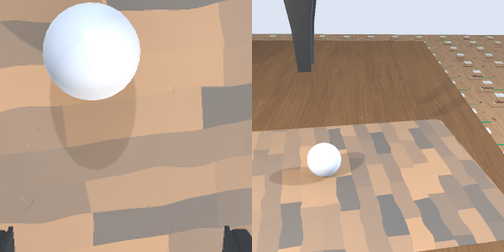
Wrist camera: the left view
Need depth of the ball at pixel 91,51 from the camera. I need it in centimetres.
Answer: 18.7cm
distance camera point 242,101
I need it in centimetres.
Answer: 25.0cm
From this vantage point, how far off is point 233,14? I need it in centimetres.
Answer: 23.1cm
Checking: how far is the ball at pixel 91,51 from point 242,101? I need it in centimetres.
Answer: 10.0cm
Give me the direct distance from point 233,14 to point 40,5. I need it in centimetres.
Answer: 9.4cm
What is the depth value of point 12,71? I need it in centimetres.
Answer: 23.0cm
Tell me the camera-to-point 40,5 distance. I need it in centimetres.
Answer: 21.9cm
